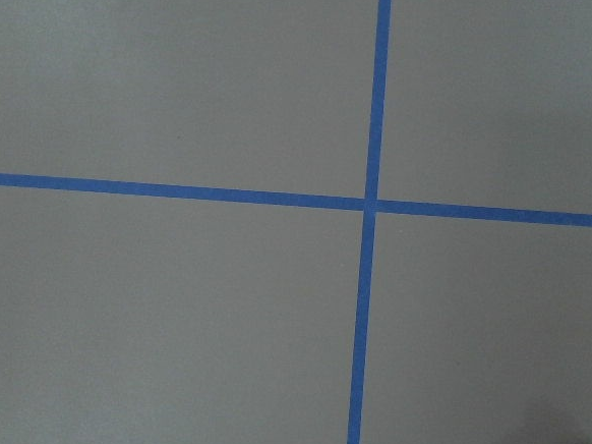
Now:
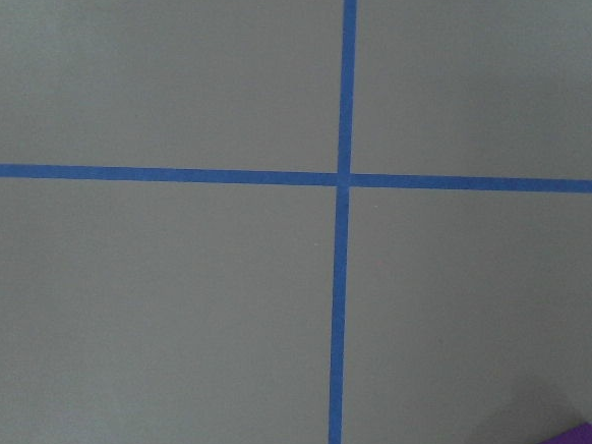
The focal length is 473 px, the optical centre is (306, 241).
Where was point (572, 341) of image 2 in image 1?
[584, 369]
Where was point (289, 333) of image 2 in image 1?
[312, 348]
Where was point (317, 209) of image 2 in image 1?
[345, 232]
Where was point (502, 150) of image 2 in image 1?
[524, 183]
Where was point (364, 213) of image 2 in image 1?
[389, 237]
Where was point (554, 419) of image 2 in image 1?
[564, 443]
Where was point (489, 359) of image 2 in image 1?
[504, 383]
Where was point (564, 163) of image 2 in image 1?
[583, 198]
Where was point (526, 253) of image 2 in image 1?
[543, 282]
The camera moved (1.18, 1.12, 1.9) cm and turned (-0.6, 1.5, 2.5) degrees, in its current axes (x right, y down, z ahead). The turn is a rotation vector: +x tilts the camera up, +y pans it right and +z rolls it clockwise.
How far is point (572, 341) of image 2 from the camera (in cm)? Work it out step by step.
In image 1: (584, 369)
Lens distortion: small
With the camera's turn undone = (584, 369) rotated by (0.6, -1.5, -2.5) degrees = (572, 350)
Disparity in y = 350 − 341 = 9 px, too small to triangulate
Depth by eye ≈ 35.5 cm
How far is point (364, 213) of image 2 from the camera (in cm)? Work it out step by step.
In image 1: (389, 237)
Lens distortion: small
With the camera's turn undone = (389, 237) rotated by (0.6, -1.5, -2.5) degrees = (376, 229)
Disparity in y = 229 − 213 = 16 px
Pixels from centre = 229 − 241 = -12 px
Depth = (focal length × move down − pixels from centre × move ahead) / disparity = (473 × 1.12 − (-12) × 1.9) / 16 = (529.76 − (-22.8)) / 16 = 552.56 / 16 = 34.5 cm
